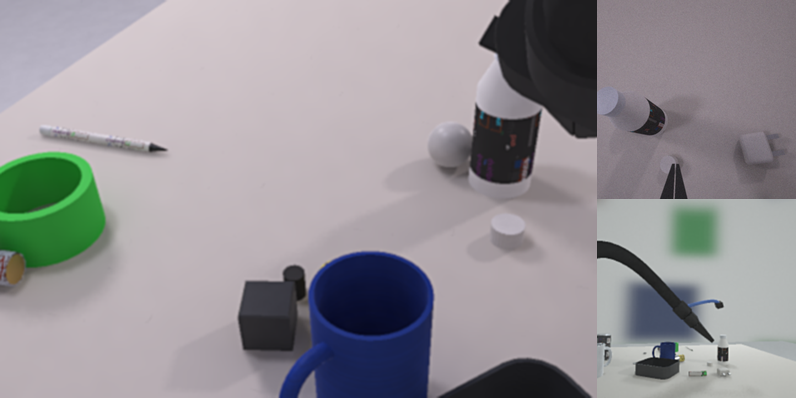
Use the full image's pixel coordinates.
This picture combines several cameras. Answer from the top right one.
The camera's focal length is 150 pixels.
Estimate how much forward motion is left before the fingertips draw even with the bottle.
[A] 5.1 cm
[B] 2.7 cm
Answer:
A
how do i move the hand so it points straight at the bottle, left/right and up/down
[A] 5.2 cm left and 2.8 cm up
[B] 5.2 cm left and 2.8 cm down
[C] 5.2 cm right and 2.8 cm down
[D] 5.2 cm right and 2.8 cm up
Answer:
A
Is the plug at a distance of less than 20 cm from the tips of the gripper fingers?
[A] No
[B] Yes
Answer:
B
What is the distance that the fingertips are from the cap?
[A] 10.2 cm
[B] 22.1 cm
Answer:
A
